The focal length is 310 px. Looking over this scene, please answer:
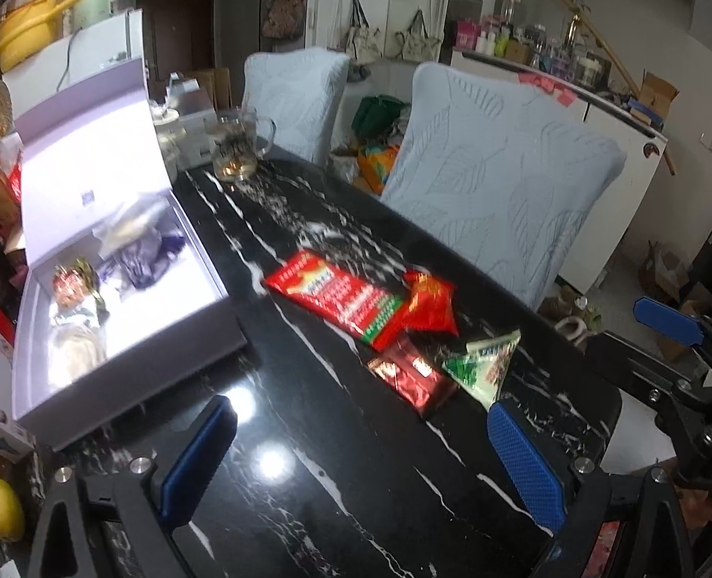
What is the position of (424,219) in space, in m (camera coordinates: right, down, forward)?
(0.136, -0.142, 0.609)

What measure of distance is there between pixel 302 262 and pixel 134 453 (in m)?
0.237

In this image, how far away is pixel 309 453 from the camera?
0.189 meters

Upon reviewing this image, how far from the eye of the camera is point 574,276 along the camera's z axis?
4.436 feet

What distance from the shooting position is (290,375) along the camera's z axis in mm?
231

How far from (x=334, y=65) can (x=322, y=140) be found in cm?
18.4

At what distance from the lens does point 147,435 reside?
17.9cm

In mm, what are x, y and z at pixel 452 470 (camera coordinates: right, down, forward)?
(68, 125, 184)

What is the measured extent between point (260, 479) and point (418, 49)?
105.47 inches

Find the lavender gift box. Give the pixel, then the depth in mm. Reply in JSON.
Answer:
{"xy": [122, 351], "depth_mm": 167}

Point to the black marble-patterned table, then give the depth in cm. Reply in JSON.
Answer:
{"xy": [361, 498], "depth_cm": 16.8}

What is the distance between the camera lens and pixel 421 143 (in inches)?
23.04

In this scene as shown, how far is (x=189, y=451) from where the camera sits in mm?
70

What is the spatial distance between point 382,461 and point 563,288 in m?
1.617

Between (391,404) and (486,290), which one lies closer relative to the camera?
(391,404)

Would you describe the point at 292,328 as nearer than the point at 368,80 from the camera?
Yes

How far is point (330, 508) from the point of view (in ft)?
0.534

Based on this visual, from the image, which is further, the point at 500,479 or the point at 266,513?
the point at 500,479

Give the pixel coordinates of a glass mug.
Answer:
(239, 150)

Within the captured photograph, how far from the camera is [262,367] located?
9.21 inches
